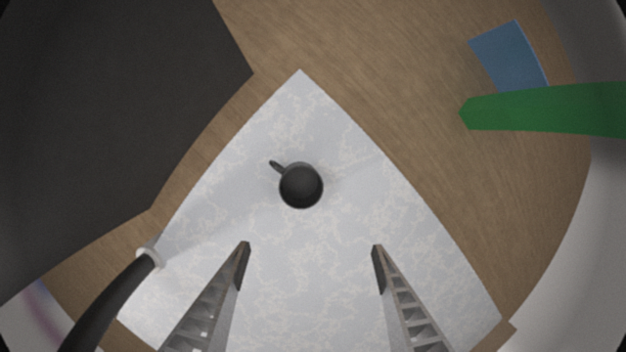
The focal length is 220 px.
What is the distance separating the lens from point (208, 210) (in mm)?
474

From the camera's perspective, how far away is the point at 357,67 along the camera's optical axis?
4.053 ft

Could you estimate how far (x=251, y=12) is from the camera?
3.624ft

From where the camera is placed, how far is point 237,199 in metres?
0.476

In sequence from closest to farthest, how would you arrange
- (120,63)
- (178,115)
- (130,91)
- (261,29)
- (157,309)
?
(120,63) < (130,91) < (157,309) < (178,115) < (261,29)

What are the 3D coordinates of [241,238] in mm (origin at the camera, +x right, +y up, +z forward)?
(-174, -150, 492)

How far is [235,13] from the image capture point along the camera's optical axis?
109.3cm

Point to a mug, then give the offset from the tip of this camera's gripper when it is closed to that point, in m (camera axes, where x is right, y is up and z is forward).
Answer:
(298, 184), offset (-0.030, 0.030, 0.340)

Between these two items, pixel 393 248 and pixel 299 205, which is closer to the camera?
pixel 299 205

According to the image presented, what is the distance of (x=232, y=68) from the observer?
0.902 m

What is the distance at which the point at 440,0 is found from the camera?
117.7 centimetres

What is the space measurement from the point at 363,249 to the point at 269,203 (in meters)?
0.264

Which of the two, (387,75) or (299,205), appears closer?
(299,205)

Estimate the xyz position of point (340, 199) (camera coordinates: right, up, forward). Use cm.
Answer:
(6.4, -5.5, 49.9)

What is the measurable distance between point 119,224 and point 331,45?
1.684 meters

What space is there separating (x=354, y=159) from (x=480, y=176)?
1.641 metres

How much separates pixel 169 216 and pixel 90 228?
68.4 cm

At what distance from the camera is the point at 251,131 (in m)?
0.454
